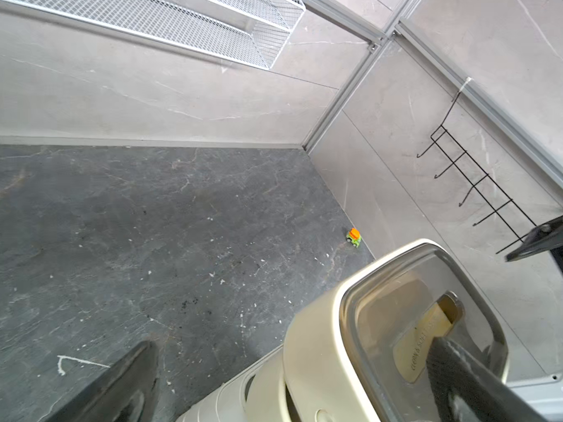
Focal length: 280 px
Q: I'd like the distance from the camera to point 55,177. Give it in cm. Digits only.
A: 52.3
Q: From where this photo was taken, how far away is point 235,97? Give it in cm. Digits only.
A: 72.7
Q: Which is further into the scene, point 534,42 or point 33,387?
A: point 534,42
